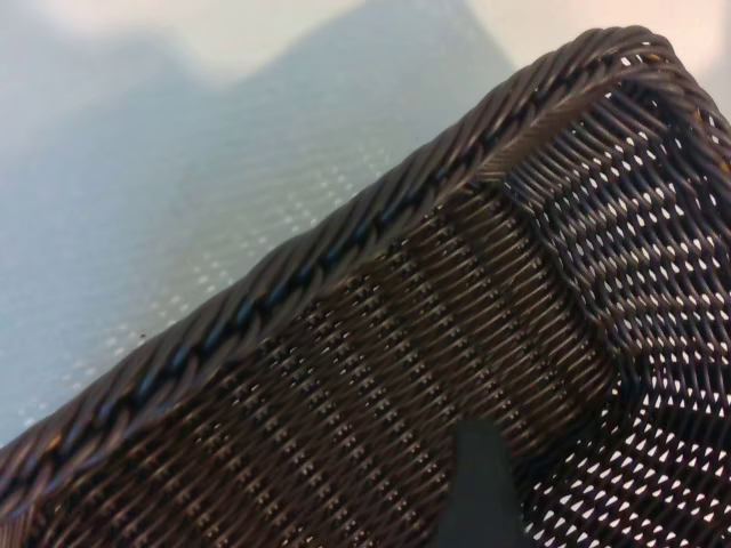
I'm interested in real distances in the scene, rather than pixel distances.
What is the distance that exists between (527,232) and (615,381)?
0.09m

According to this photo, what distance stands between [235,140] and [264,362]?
0.09 meters

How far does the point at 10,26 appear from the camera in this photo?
0.713 ft

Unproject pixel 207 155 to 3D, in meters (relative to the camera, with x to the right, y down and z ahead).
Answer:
(-0.067, -0.042, 0.241)

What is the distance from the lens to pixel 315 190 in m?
0.26

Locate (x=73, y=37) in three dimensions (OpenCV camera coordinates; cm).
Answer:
(-11.3, -8.4, 22.5)

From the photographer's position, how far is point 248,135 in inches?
9.73

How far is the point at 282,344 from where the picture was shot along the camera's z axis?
0.822 ft

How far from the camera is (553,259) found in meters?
0.30

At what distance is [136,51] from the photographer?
232 millimetres

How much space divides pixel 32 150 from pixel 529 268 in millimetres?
220

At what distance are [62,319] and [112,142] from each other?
0.228 ft

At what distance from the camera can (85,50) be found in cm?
22.6

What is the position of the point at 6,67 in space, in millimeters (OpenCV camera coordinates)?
(-133, -69, 217)

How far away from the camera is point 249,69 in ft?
0.81

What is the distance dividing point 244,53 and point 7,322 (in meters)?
0.14

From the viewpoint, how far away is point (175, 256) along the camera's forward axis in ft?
0.78

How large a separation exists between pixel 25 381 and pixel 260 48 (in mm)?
159
